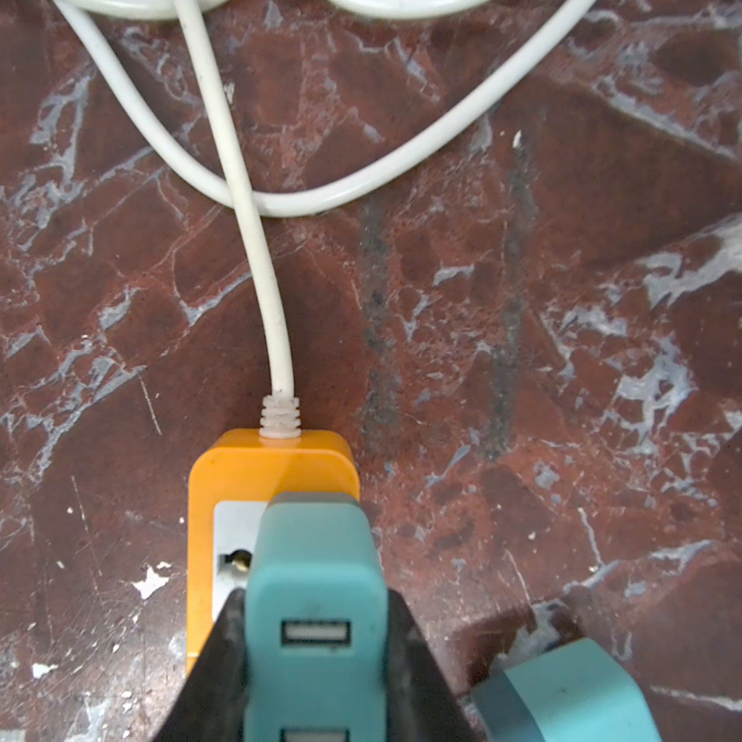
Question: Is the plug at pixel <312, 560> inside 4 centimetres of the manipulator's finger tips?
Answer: Yes

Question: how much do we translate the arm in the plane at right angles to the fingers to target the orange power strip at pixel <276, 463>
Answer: 1 centimetre to the left / 1 centimetre up

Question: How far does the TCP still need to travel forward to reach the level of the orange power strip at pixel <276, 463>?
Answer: 4 centimetres

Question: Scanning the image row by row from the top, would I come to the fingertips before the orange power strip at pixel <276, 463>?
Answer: No

